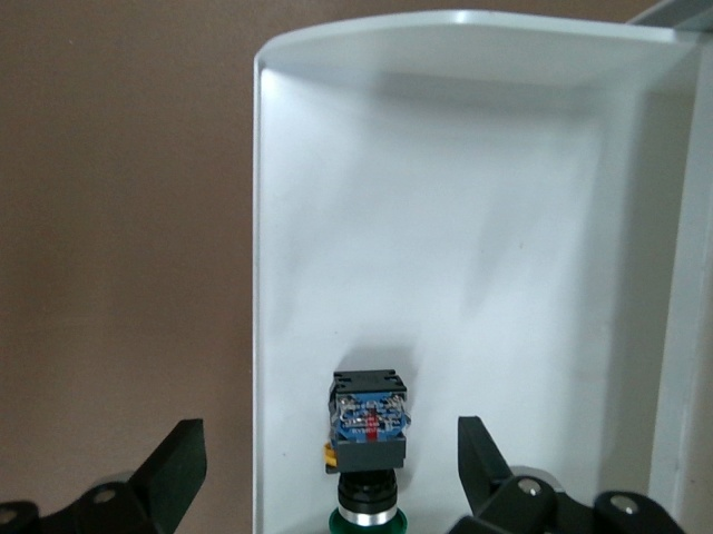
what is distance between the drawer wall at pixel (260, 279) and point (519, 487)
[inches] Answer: 6
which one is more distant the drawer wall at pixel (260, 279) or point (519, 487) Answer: drawer wall at pixel (260, 279)
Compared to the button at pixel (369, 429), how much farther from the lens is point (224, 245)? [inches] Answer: 3
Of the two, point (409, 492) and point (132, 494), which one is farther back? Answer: point (409, 492)
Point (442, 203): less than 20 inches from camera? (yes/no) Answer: Yes
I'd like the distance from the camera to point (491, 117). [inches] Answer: 8
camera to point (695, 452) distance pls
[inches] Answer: 7
